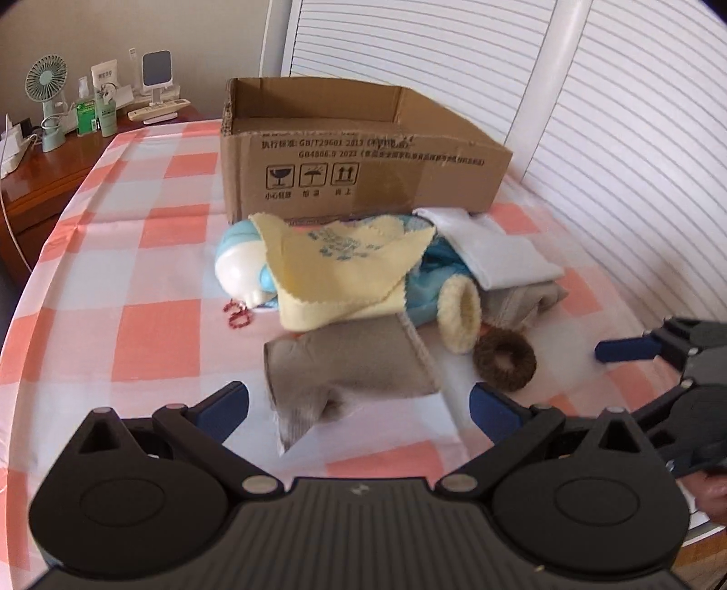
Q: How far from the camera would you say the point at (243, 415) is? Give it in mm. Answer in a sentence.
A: From the lens, the point at (243, 415) is about 129mm away.
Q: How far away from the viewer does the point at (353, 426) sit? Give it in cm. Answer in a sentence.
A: In this image, the depth of the point at (353, 426) is roughly 16.1cm.
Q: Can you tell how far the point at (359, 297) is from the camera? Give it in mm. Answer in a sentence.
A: Along the camera's viewing axis, the point at (359, 297) is 164mm out.
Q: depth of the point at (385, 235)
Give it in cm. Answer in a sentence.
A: Looking through the camera, the point at (385, 235) is about 21.7cm away.
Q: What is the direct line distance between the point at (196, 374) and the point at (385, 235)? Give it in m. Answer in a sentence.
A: The distance from the point at (196, 374) to the point at (385, 235) is 0.143m.
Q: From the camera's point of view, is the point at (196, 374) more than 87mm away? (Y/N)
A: Y
